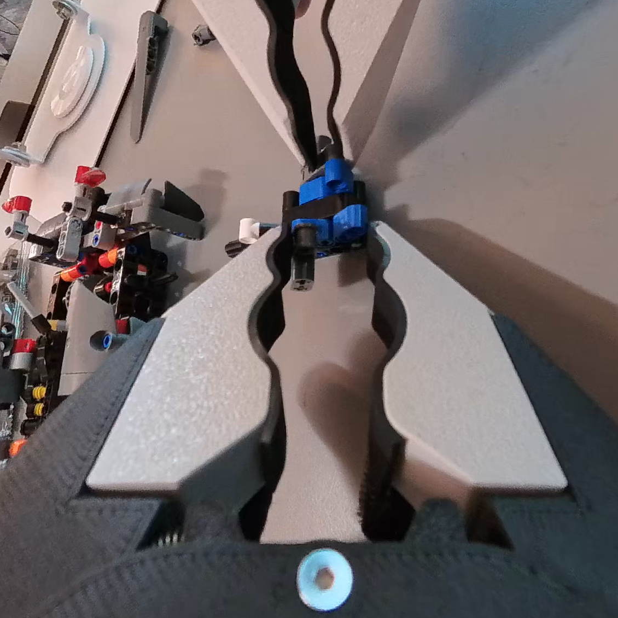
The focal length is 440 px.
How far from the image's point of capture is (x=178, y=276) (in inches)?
8.02

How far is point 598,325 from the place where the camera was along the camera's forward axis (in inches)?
4.26

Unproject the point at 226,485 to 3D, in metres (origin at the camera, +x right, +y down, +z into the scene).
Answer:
(-0.012, 0.026, 0.071)

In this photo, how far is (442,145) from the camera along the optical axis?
14.4 cm

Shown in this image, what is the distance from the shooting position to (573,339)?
0.11m

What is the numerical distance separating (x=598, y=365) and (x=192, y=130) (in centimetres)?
22.6

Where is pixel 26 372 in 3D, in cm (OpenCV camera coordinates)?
(-14.5, 3.1, 23.8)

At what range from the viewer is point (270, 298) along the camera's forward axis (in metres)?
0.10

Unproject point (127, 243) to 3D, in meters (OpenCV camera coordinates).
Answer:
(-0.093, -0.035, 0.229)

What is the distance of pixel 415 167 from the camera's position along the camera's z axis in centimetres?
14.9

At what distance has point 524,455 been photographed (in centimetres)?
6.7

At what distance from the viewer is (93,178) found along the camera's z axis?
194 mm

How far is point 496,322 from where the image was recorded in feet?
0.30

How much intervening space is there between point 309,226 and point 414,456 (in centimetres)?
8.6
